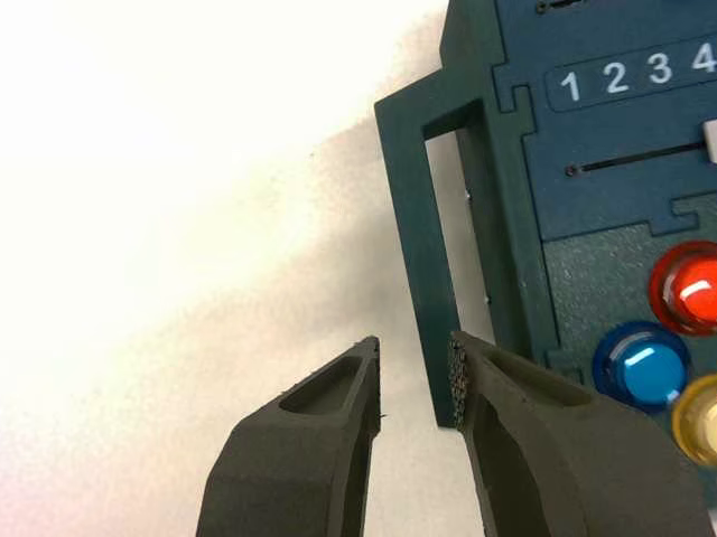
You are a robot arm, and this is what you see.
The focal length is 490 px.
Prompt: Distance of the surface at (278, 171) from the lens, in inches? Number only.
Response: 10.3

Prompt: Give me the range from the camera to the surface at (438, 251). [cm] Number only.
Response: 16.9

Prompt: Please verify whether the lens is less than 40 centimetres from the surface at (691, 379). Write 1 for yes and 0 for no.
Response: 1

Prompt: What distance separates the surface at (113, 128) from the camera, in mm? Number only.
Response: 269

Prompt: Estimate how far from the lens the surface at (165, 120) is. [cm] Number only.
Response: 26.6

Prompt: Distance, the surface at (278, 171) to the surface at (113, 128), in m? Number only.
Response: 0.094

